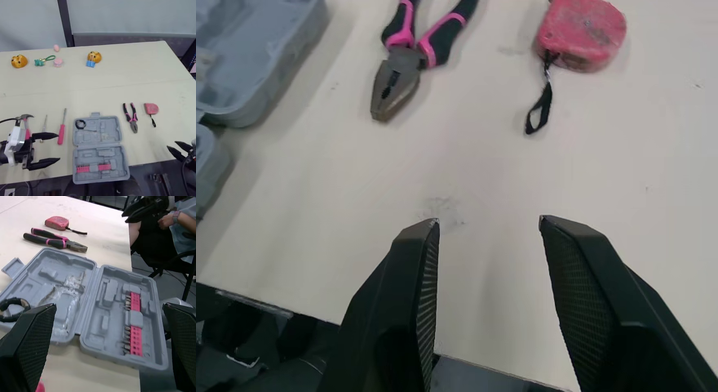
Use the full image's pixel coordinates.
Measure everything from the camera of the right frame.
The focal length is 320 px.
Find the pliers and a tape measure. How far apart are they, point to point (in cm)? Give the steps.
Pliers: at (411, 57), depth ≈ 22.0 cm
Tape measure: at (581, 32), depth ≈ 23.2 cm
Difference across the image ≈ 12.6 cm
Depth difference = 23.2 − 22.0 = 1.2 cm
Straight-line distance = √(difference across the image² + depth difference²) = √(12.6² + 1.2²) = 12.7 cm
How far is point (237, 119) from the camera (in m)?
0.193
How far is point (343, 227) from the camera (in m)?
0.187
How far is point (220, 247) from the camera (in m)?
0.178
